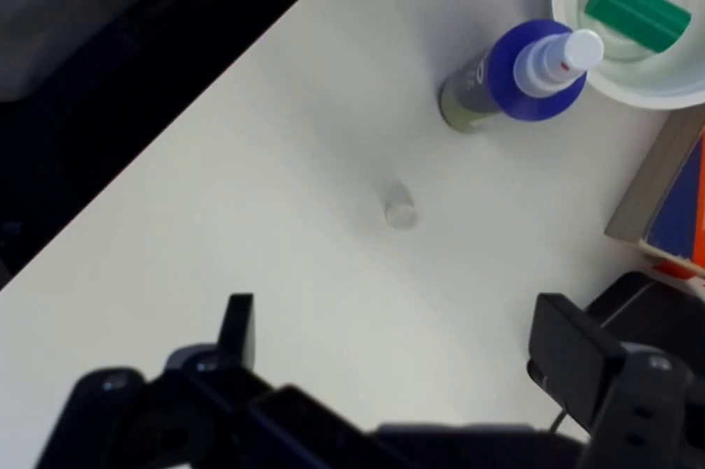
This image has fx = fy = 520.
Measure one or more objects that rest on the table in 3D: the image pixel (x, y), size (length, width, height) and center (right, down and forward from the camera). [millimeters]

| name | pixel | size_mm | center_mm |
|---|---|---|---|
| blue spray bottle | [538, 69] | [49, 42, 191] | [88, -90, 330] |

